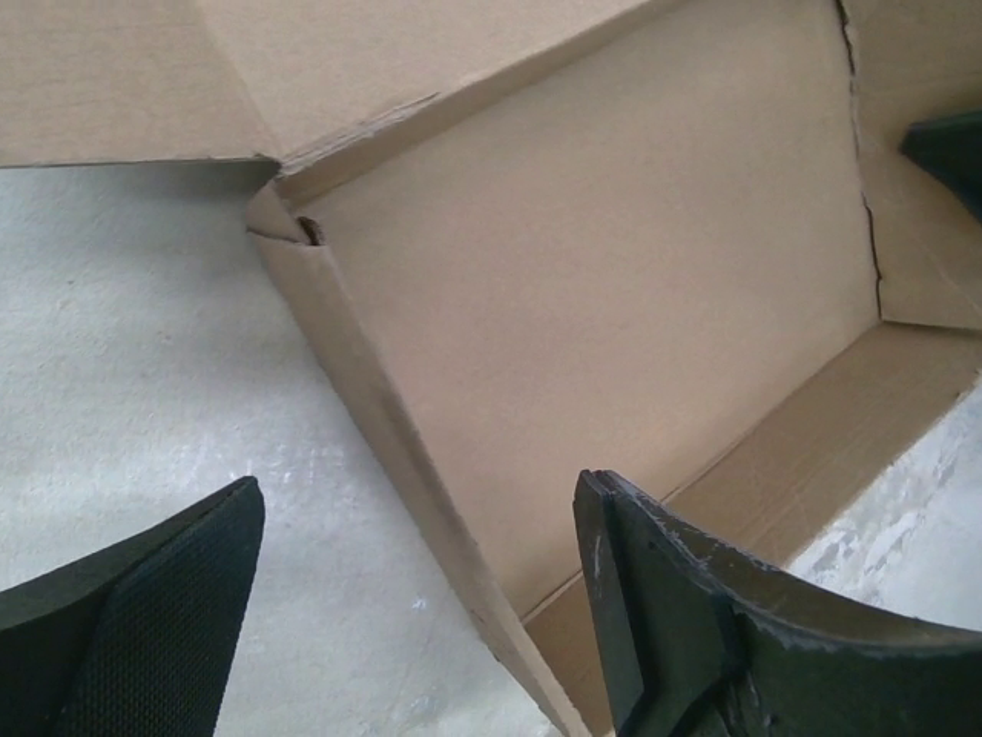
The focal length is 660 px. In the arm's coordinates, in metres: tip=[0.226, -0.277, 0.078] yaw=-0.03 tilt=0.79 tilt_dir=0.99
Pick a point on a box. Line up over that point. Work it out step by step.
Box: at (628, 269)
Where the gripper would land: (377, 445)
Error right in the image ≈ 0.114 m
Error up in the image ≈ 0.044 m
Image right, in the arm's axes = (cos(yaw), sin(yaw)) = (cos(-0.03), sin(-0.03)) = (1.000, -0.030)
Image up, in the arm's axes = (-sin(yaw), cos(yaw)) = (0.030, 1.000)
Move = error right × image right + error up × image up = 0.114 × (1.000, -0.030) + 0.044 × (0.030, 1.000) = (0.115, 0.041) m
Target = tip + move = (0.226, -0.277) + (0.115, 0.041) = (0.341, -0.236) m
Distance to move = √(0.115² + 0.041²) = 0.122 m
Already lined up (within 0.02 m)? 0.122 ≥ 0.02, so no
